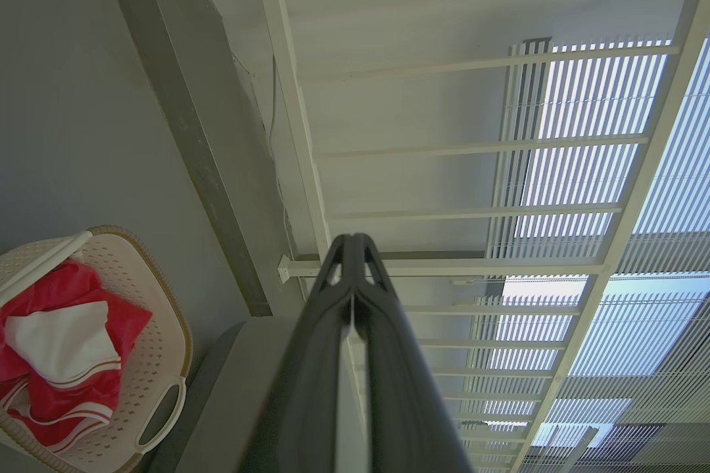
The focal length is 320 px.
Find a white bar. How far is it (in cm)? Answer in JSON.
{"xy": [421, 152], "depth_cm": 79.7}
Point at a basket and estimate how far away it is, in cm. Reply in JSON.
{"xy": [108, 450], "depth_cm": 39.2}
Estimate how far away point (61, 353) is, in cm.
37.6
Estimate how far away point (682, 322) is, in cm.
115.1
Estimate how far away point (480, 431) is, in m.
1.473
